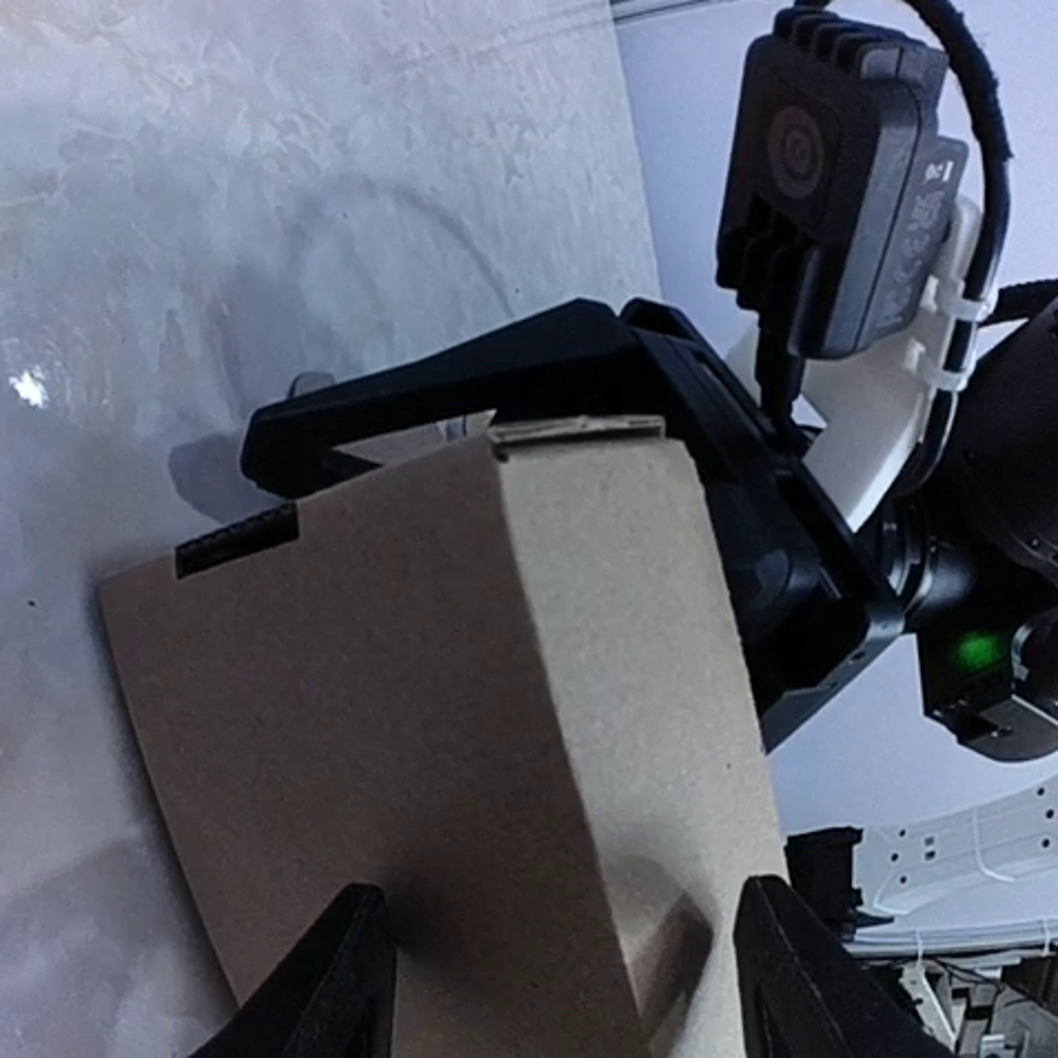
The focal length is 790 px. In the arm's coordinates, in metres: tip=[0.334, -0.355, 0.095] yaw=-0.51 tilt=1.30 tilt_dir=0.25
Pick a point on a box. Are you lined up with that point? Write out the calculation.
Box: pixel (449, 682)
Spot straight below the gripper: (562, 914)
Gap right in the image: about -0.017 m
Gap up in the image: about 0.031 m
Image right, in the arm's axes = (cos(yaw), sin(yaw)) = (cos(-0.51), sin(-0.51)) = (0.873, -0.488)
Image up, in the arm's axes = (-sin(yaw), cos(yaw)) = (0.488, 0.873)
Move = gap right * image right + gap up * image up = -0.017 * (0.873, -0.488) + 0.031 * (0.488, 0.873) = (0.000, 0.035) m
Goal = tip + move = (0.334, -0.355) + (0.000, 0.035) = (0.334, -0.320) m
Distance to move = sqrt(0.000^2 + 0.035^2) = 0.035 m
Lined up (within 0.02 m)? 0.035 >= 0.02, so no
